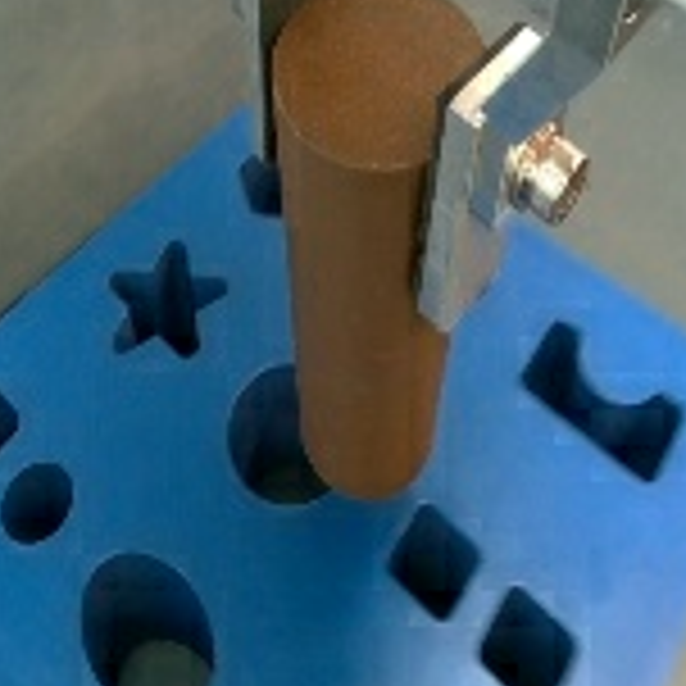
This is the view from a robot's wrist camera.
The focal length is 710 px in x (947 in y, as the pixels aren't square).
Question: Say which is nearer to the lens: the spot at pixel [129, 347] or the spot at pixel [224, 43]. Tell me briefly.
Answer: Going with the spot at pixel [129, 347].

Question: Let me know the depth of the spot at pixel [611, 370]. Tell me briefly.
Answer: 253 mm from the camera.

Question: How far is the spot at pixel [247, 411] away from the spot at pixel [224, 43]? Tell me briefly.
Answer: Close to 194 mm.

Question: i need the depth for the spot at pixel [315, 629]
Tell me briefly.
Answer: Roughly 203 mm.

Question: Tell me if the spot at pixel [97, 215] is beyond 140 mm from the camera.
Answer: Yes.

